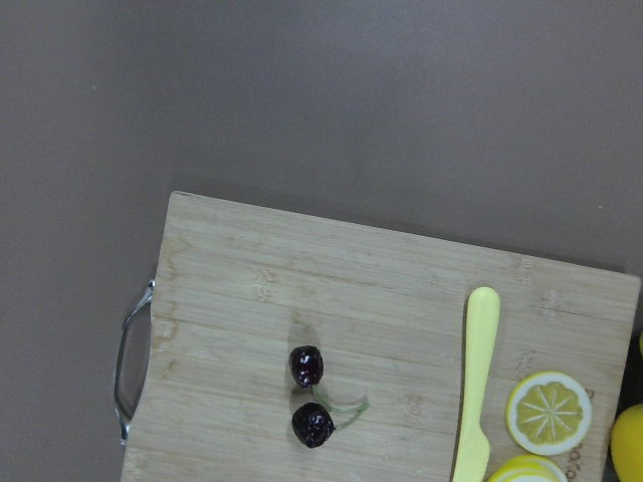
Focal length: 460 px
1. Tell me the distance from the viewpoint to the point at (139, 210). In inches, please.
12.8 in.
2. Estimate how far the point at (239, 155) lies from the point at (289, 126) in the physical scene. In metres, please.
0.041 m.
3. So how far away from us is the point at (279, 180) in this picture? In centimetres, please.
32.8 cm.
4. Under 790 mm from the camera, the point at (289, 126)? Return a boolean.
True
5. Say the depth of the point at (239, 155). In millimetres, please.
327 mm.
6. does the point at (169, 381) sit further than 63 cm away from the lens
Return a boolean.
False
